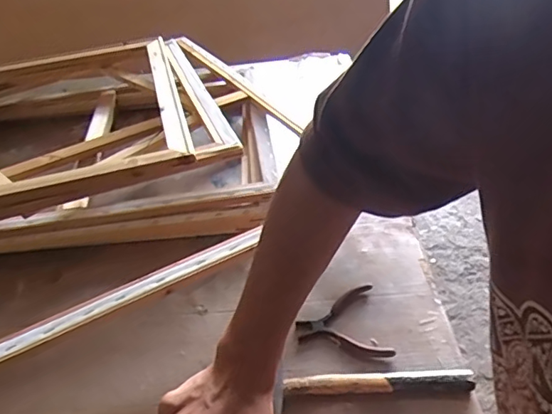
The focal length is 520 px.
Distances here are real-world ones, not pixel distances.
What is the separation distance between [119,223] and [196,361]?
24.5 centimetres

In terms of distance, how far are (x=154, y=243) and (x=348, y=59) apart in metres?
0.707

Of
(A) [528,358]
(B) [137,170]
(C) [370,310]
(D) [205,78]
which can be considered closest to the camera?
(A) [528,358]

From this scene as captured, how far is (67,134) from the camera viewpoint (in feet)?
3.684

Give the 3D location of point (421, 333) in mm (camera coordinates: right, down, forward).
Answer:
(165, 144, 585)

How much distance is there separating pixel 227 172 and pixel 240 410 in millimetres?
515

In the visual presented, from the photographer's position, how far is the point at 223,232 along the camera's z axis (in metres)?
0.746

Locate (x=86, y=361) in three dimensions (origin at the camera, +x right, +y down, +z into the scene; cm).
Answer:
(-21.3, 17.3, 58.2)

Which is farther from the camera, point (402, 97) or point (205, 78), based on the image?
point (205, 78)

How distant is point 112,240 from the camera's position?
2.432 ft

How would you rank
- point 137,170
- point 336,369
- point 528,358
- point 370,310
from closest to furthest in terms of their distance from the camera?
point 528,358 → point 336,369 → point 370,310 → point 137,170

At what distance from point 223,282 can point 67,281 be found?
0.223 meters

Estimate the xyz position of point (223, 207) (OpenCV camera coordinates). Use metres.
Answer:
(-0.076, 0.001, 0.736)

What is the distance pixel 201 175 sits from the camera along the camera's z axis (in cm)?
85.0

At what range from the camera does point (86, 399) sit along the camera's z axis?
549 mm

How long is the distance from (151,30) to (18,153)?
150.2cm

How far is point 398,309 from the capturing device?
0.618m

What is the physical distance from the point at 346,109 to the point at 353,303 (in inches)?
12.38

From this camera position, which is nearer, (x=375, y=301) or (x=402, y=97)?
(x=402, y=97)

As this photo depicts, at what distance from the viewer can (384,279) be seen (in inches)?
25.53

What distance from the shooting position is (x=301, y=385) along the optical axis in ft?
1.745

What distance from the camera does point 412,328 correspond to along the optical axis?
593 mm

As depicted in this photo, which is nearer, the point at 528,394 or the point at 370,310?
the point at 528,394
